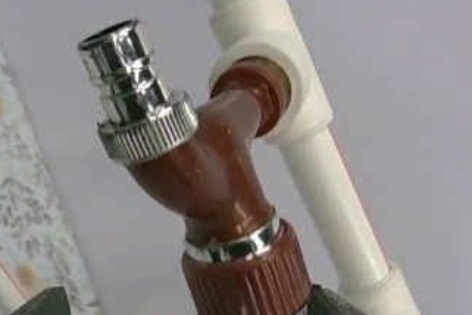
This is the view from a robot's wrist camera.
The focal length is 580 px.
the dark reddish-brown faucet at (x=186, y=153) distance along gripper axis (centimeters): 3.6
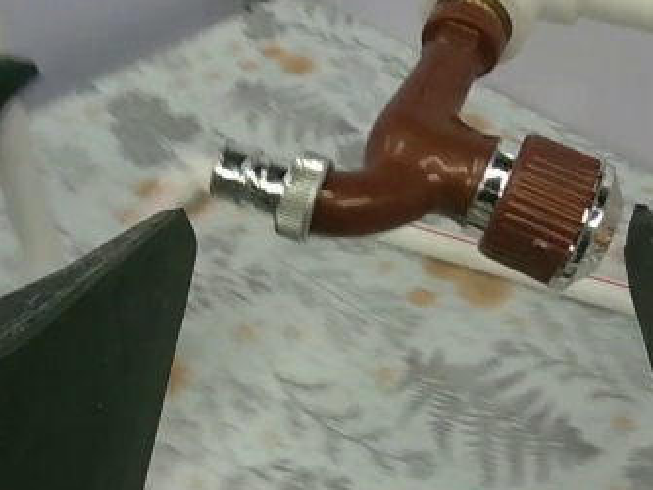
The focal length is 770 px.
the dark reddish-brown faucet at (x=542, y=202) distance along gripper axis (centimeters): 3.1
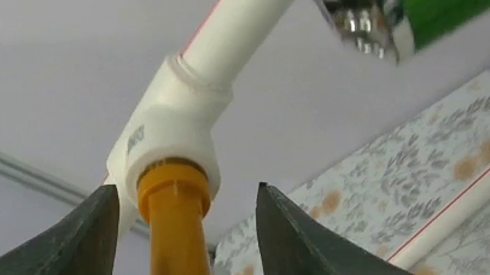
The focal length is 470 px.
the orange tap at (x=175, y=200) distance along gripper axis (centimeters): 0.6
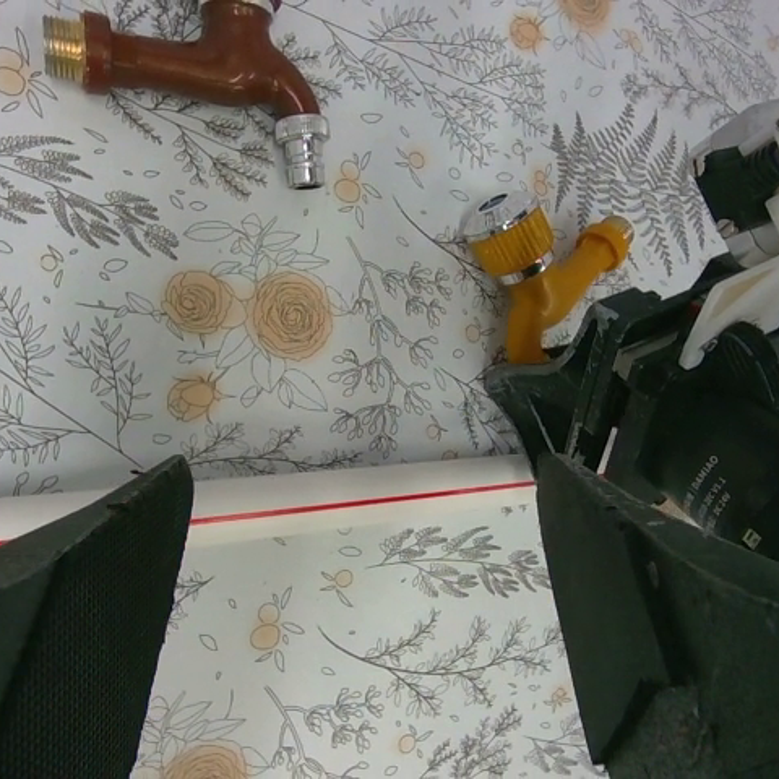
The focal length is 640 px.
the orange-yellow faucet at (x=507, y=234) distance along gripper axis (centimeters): 16.3
